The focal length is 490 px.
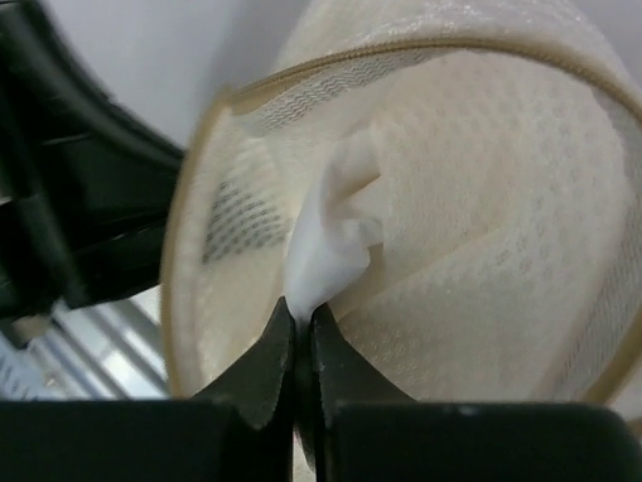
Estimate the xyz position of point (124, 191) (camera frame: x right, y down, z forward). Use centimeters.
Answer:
(-6.9, -1.8, 17.1)

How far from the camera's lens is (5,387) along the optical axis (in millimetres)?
358

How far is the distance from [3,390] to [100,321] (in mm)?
127

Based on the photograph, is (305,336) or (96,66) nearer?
(305,336)

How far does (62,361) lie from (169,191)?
0.21 m

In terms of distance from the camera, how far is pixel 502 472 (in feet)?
0.10

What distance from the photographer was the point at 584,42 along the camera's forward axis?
0.17m

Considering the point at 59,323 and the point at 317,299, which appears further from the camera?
the point at 59,323

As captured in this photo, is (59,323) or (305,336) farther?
(59,323)

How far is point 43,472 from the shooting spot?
1.21 inches

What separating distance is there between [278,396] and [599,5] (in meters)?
0.18

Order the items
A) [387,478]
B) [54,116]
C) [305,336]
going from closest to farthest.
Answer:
[387,478] → [305,336] → [54,116]

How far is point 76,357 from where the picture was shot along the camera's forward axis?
321 millimetres

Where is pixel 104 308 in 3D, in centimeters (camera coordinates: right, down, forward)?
(-13.6, 4.2, 30.6)

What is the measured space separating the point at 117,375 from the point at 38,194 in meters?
0.19

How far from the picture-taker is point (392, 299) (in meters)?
0.15

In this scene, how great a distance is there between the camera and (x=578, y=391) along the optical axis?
0.17m

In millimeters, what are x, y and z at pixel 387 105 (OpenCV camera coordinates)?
(21, -43, 158)

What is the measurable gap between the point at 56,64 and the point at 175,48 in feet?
0.40

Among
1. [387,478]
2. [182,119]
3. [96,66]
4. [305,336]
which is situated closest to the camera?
[387,478]

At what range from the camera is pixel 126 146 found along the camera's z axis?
0.16 meters

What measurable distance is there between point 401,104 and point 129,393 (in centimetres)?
24.7

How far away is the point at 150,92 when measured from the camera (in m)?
0.27
